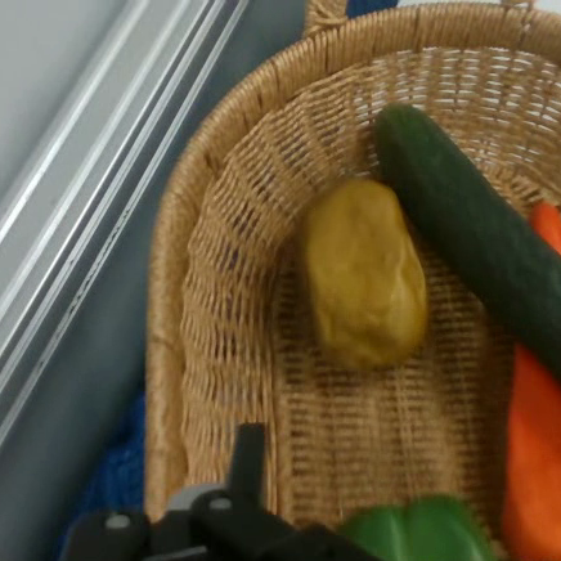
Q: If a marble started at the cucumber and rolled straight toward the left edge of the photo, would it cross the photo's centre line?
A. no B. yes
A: B
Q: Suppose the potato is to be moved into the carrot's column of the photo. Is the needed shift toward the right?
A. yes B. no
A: A
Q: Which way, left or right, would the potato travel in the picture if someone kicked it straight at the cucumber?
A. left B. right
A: B
